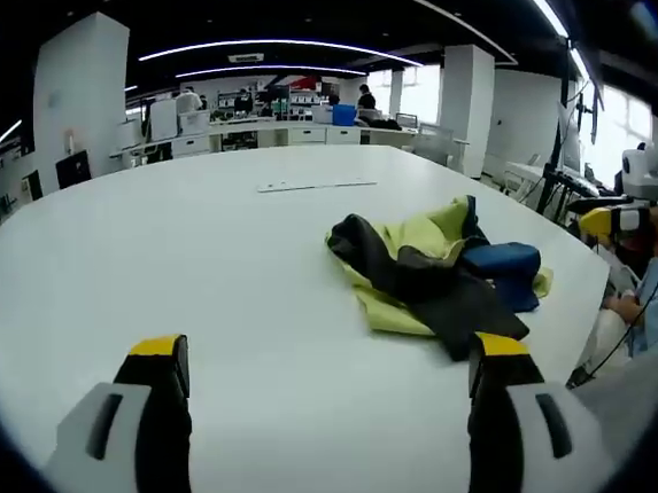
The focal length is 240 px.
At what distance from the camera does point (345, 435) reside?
0.129 metres

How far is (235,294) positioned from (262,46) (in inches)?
239.14

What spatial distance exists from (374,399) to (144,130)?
9.076 ft

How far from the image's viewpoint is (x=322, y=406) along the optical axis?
14.9cm

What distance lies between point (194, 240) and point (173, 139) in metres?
2.133

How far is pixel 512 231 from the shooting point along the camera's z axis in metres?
0.410

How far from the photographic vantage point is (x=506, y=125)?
3282 millimetres

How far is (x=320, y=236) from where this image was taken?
36.0cm

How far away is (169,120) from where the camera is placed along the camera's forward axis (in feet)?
5.534

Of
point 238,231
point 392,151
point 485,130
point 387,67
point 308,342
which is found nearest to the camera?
point 308,342

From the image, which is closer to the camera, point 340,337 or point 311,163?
point 340,337

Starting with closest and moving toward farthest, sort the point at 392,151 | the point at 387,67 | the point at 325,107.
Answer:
the point at 392,151
the point at 325,107
the point at 387,67

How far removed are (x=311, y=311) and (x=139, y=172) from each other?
40.73 inches

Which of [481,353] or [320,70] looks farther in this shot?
[320,70]

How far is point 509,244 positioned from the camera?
267mm

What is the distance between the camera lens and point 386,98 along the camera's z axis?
539.5 cm

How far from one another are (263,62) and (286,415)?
6.762m

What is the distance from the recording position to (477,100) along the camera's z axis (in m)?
3.089

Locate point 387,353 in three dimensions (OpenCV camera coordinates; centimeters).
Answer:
(5.0, 9.2, 19.0)

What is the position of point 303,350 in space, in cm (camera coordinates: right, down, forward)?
(-2.1, 8.8, 19.2)

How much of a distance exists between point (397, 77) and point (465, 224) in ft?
20.962

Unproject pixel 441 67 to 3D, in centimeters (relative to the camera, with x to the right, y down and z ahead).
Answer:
(233.1, -364.6, 356.2)

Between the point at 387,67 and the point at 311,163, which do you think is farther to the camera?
the point at 387,67
